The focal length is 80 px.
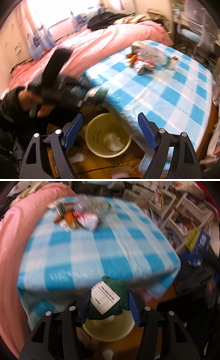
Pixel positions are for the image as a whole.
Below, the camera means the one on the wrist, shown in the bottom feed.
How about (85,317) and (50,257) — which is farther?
(50,257)

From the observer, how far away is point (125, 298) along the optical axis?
9.9cm

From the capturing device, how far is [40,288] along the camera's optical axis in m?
0.117

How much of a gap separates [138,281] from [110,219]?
22.2cm

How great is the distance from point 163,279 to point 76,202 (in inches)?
15.18

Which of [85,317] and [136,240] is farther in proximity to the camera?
[136,240]

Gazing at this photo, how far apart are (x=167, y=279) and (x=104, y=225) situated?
28.6 centimetres

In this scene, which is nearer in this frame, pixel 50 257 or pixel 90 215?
pixel 50 257

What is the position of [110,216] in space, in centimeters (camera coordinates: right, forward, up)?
(0.4, 26.7, 20.0)

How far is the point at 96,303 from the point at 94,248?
12.3cm

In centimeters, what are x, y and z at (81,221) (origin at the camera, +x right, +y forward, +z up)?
(-7.2, 18.7, 12.9)

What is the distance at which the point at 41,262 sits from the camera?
133mm

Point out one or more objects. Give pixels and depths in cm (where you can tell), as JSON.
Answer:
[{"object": "pink bed cover", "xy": [18, 236]}, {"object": "tabletop", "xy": [88, 252], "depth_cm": 17.0}, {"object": "white name label", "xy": [105, 298], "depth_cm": 9.4}, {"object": "green cloth", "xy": [118, 298], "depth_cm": 9.5}, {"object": "yellow bin", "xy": [108, 331], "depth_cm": 34.4}]

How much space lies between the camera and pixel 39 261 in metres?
0.133

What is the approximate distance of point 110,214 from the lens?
0.898 ft

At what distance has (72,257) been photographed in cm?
15.6

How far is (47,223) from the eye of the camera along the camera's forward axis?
187mm

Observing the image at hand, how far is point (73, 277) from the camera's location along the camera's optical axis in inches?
5.47
